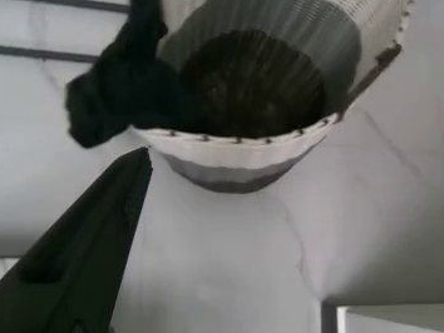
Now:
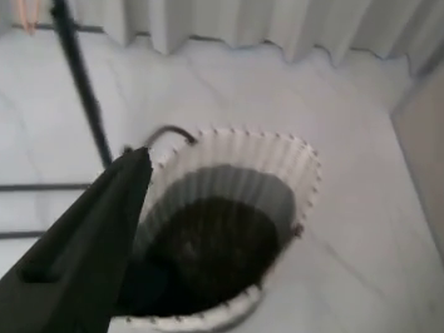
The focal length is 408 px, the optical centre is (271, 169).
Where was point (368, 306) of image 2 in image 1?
[404, 184]
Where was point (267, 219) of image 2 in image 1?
[313, 69]
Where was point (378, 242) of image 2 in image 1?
[421, 119]
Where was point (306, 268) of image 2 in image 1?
[343, 136]
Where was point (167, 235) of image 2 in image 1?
[193, 73]
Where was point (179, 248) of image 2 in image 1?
[204, 93]
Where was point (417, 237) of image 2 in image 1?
out of view
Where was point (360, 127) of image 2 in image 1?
out of view
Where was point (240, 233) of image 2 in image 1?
[275, 84]
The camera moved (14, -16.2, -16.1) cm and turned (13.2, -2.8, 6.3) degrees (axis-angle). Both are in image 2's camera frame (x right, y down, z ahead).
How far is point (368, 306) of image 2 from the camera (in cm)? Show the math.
In image 1: (404, 184)
Lens distortion: small
Without the rotation = (404, 184) rotated by (-13.2, 2.8, -6.3) degrees = (437, 265)
Disparity in x = 437 - 368 = 69 px
Pixels from centre = 437 - 271 = 166 px
Depth = (focal length × move right - pixels from centre × move ahead) / disparity = (408 × 14 - 166 × (-16.1)) / 69 = (5712 - (-2672.6)) / 69 = 8384.6 / 69 = 121.5 cm
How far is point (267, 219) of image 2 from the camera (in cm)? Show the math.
In image 1: (313, 69)
Lens distortion: small
Without the rotation = (313, 69) rotated by (-13.2, 2.8, -6.3) degrees = (326, 160)
Disparity in x = 326 - 267 = 59 px
Pixels from centre = 326 - 271 = 55 px
Depth = (focal length × move right - pixels from centre × move ahead) / disparity = (408 × 14 - 55 × (-16.1)) / 59 = (5712 - (-885.5)) / 59 = 6597.5 / 59 = 111.8 cm
